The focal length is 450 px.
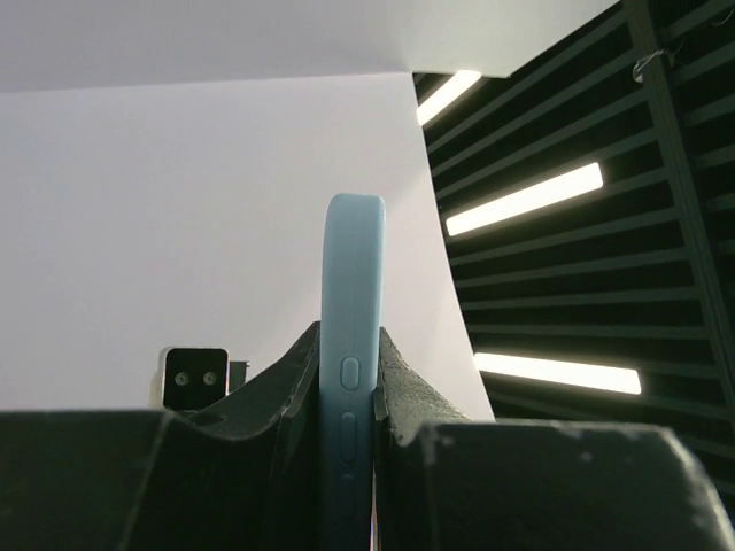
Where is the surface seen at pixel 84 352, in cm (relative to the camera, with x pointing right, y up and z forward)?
(-44.0, -11.3, 70.1)

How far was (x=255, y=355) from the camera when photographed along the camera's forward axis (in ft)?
2.627

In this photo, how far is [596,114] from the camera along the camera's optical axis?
1838mm

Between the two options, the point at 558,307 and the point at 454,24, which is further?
the point at 558,307

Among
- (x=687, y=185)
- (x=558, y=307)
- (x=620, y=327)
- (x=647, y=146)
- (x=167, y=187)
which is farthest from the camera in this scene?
(x=558, y=307)

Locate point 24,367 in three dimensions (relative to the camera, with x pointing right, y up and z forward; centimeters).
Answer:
(-51.1, -13.1, 66.9)

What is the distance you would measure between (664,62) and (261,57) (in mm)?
1490

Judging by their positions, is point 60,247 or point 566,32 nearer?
point 60,247

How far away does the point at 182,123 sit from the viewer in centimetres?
79.3

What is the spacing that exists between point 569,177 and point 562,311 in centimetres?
69.0

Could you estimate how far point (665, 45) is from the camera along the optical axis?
1.544 metres

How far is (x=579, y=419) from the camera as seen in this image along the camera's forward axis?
2.314 meters

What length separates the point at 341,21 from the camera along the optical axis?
72.0 centimetres

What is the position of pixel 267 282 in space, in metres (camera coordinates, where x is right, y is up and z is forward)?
(-0.178, -0.004, 0.822)

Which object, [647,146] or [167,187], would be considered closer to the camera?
[167,187]

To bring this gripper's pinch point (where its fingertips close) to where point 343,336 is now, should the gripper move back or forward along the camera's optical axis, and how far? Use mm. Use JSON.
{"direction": "back", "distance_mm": 62}

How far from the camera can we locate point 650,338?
1.888 m

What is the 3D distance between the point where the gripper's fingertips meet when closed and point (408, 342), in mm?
784

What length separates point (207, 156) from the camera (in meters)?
0.804

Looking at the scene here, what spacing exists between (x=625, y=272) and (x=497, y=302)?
0.867 metres

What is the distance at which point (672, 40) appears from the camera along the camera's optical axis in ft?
5.029

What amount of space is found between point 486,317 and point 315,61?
234.4 centimetres

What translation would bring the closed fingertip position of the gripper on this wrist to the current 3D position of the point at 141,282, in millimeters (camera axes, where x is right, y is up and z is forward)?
(-364, 13, 593)

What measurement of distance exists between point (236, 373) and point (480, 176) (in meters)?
2.530

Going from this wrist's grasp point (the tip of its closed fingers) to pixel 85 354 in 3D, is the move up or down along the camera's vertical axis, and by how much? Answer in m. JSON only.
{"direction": "down", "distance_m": 0.098}

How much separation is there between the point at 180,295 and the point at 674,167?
1673 mm

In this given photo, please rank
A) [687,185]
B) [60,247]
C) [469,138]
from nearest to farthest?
1. [60,247]
2. [687,185]
3. [469,138]
